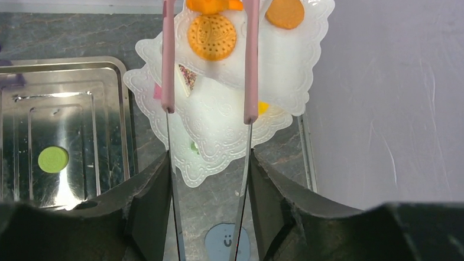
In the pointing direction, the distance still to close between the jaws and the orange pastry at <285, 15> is 7.0 inches.
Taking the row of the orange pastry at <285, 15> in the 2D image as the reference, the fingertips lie below it.
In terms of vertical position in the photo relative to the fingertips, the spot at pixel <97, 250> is further down.
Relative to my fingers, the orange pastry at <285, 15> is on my right.
